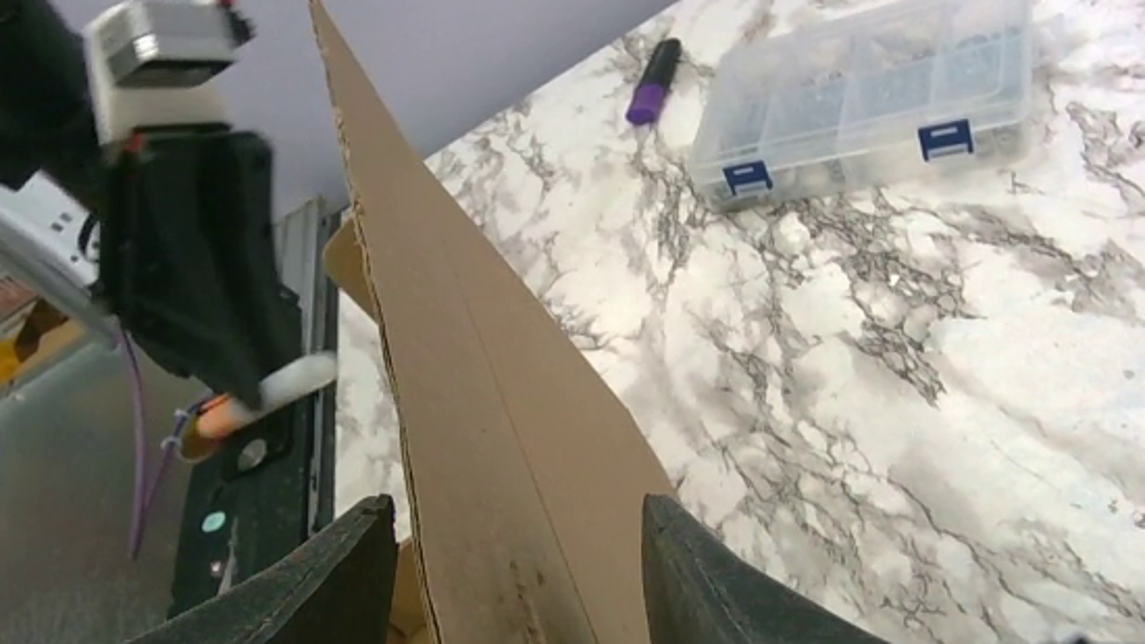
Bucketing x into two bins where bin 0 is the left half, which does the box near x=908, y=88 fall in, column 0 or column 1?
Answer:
Column 1
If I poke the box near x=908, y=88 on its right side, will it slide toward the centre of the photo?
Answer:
Yes
